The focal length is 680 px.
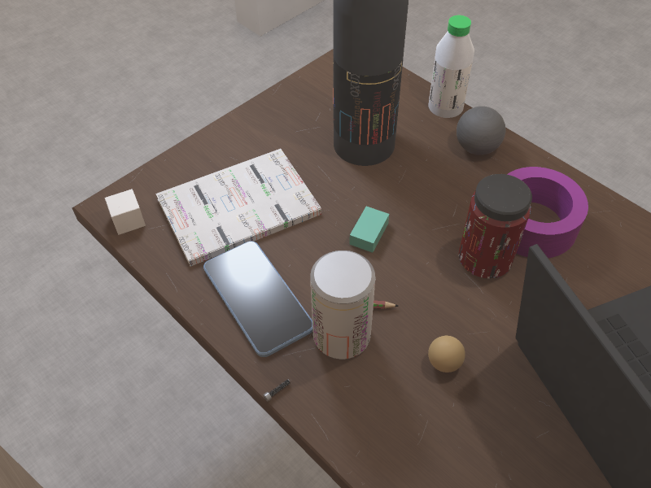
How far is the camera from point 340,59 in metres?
0.829

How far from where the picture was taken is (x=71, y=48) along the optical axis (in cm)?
229.5

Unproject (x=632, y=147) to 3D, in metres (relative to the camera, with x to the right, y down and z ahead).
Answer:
(0.893, -0.280, 1.973)

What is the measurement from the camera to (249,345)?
0.774 meters

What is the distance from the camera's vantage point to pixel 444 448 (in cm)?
69.8

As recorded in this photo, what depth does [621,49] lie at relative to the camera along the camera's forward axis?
2.260 meters

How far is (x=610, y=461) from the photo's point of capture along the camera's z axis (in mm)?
643

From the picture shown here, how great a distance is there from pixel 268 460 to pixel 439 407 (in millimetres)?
781

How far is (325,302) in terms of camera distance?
676mm

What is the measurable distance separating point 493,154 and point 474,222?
0.752 feet

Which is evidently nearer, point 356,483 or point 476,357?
point 356,483

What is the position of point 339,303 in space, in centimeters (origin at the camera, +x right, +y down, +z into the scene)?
(1.4, 5.9, 66.8)

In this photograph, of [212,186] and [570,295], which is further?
[212,186]

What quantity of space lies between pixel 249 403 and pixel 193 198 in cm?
72.5

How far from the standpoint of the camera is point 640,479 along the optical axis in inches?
23.32

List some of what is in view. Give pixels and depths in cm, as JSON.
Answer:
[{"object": "phone", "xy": [258, 298], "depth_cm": 80.3}]

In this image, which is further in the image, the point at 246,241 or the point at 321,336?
the point at 246,241

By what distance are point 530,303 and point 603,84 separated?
1720 millimetres
